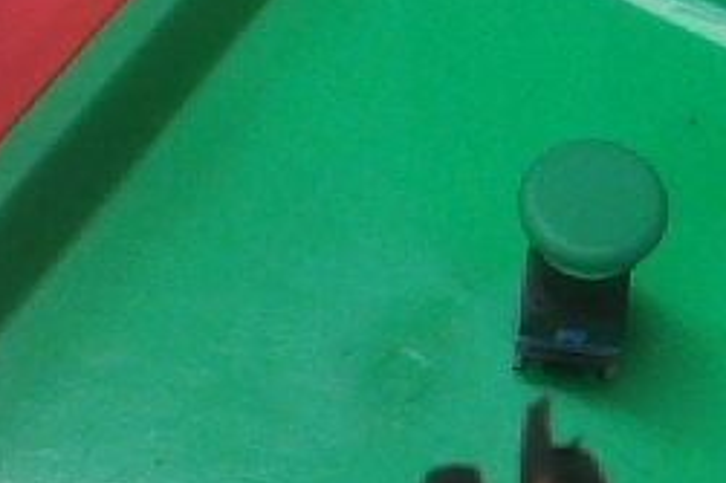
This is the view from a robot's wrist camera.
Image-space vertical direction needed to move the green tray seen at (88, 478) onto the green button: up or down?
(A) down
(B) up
B
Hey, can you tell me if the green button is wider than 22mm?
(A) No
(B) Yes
B
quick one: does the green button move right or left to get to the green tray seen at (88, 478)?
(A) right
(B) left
B
